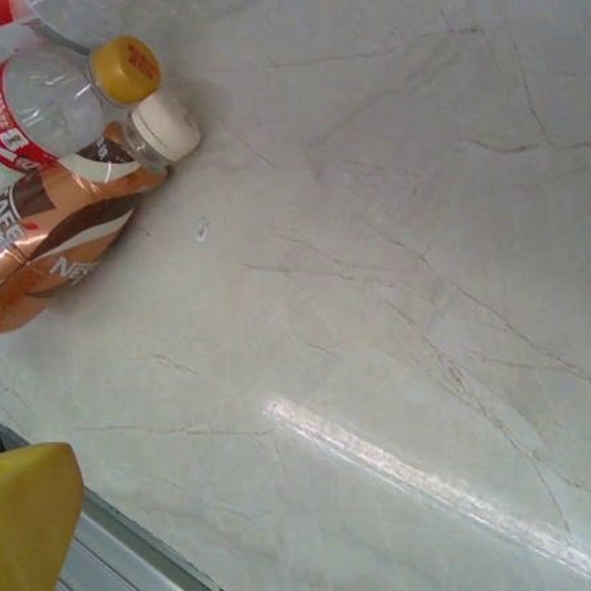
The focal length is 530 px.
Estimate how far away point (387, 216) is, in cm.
22.7
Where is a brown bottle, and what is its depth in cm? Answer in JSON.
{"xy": [39, 238], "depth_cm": 25.9}
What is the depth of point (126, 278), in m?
0.298
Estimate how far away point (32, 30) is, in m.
0.273
